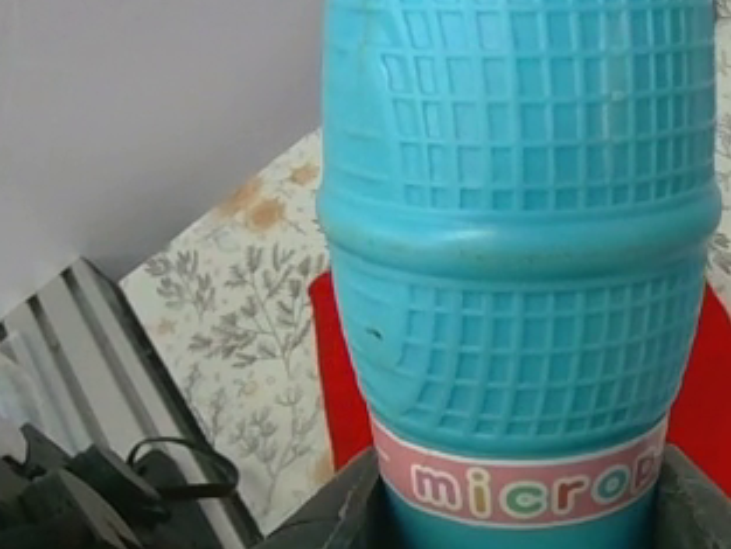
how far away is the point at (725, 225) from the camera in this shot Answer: 51.1 cm
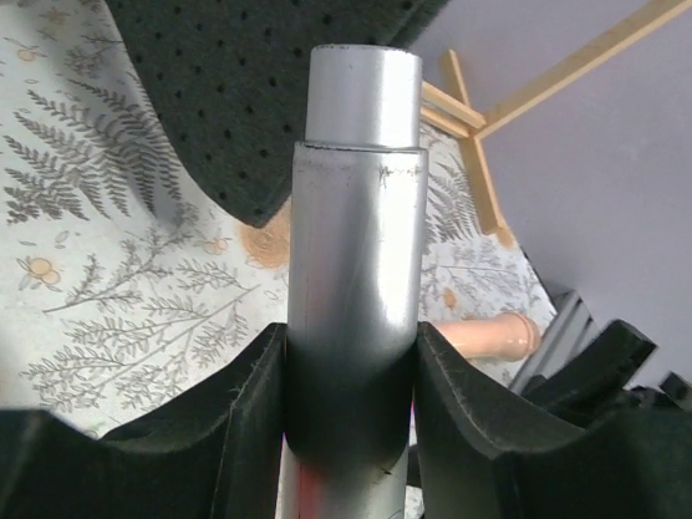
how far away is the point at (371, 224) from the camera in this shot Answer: 11.5 cm
